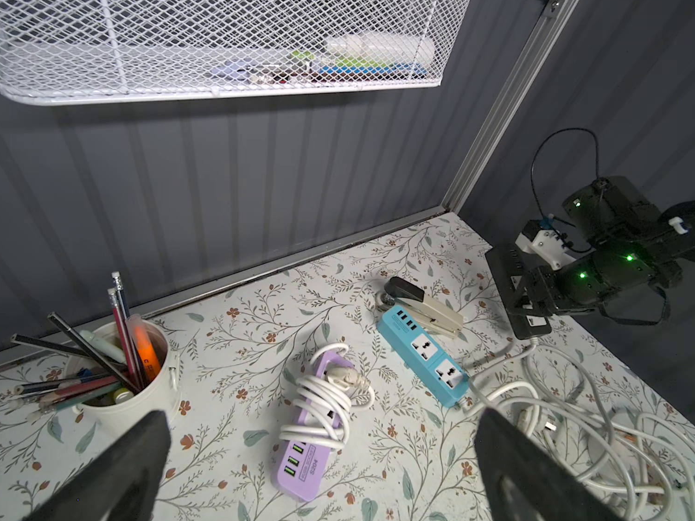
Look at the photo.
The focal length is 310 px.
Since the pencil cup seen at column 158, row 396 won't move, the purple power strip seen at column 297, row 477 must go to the left in the image to meet it.
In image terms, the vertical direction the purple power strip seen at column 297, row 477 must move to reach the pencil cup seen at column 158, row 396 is up.
